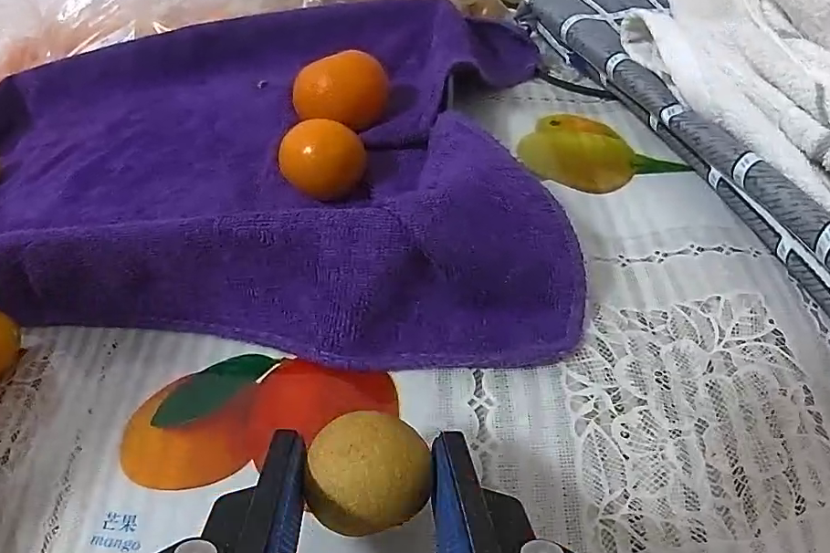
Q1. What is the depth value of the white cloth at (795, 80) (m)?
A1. 0.149 m

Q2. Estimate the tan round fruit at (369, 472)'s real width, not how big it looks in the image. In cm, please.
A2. 2.4 cm

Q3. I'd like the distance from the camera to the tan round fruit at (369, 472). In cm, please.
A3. 10.3 cm

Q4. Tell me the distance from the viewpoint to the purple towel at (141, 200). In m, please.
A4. 0.237 m

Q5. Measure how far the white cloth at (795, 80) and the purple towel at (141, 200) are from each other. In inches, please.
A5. 10.8 in

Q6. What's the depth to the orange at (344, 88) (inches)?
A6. 8.8 in

